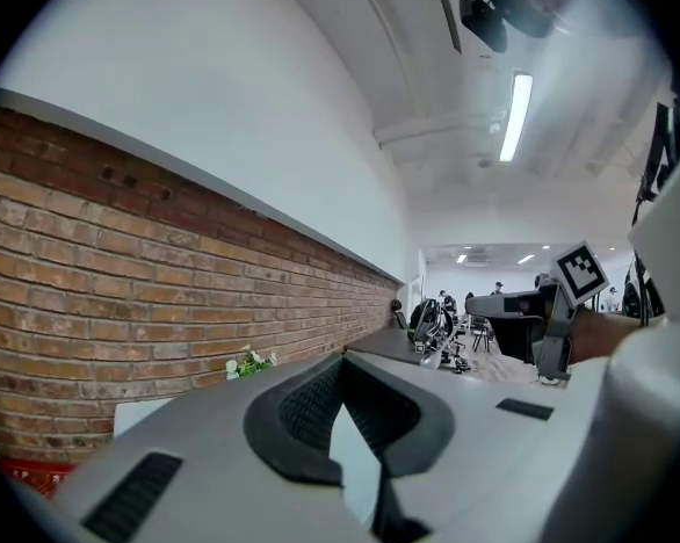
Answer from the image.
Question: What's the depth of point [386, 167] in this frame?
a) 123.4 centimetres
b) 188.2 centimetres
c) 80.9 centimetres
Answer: b

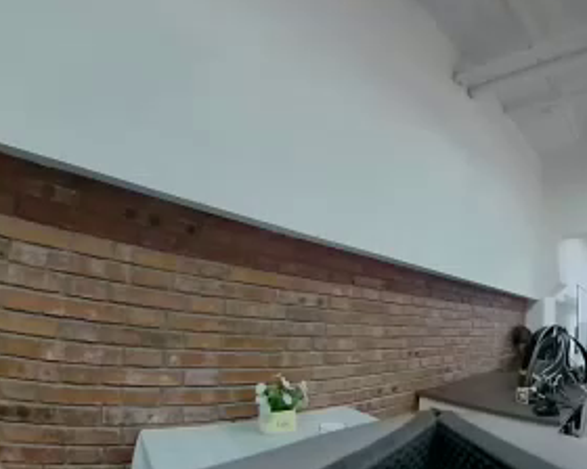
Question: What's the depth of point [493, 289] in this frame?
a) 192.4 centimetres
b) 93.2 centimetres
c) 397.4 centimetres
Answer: a

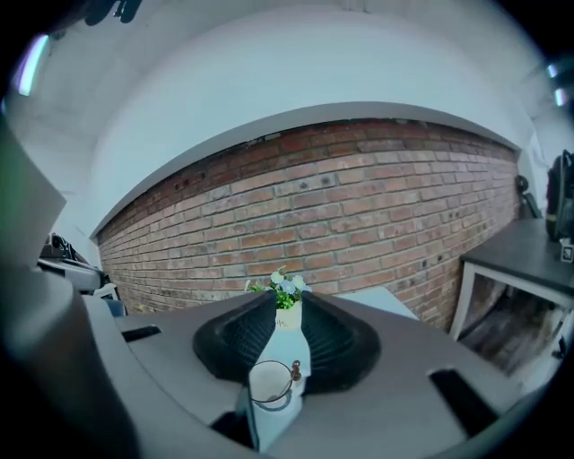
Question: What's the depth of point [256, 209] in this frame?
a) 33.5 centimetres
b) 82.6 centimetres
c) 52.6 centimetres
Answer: c

